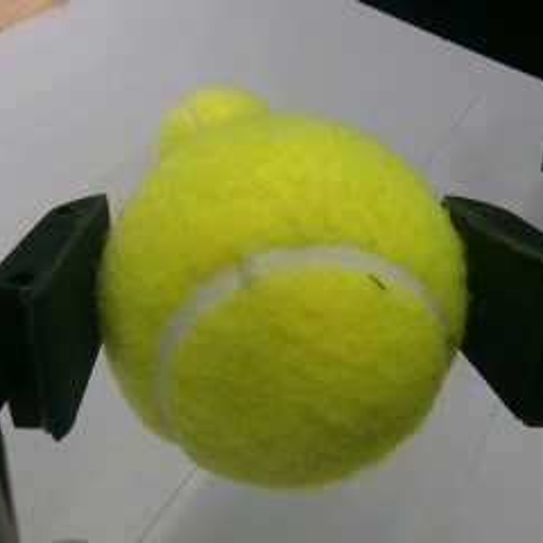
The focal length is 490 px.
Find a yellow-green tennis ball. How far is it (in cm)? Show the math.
Pixel: (216, 105)
Edges: (159, 131), (249, 93)
Size in pixels = √((249 − 159)² + (131 − 93)²) = 98 px
Actual size ≈ 4.6 cm
Distance = focal length × actual size / size in pixels = 490 × 4.6 / 98 = 23.0 cm
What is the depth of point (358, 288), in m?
0.073
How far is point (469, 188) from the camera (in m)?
0.308
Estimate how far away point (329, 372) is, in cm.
7.4
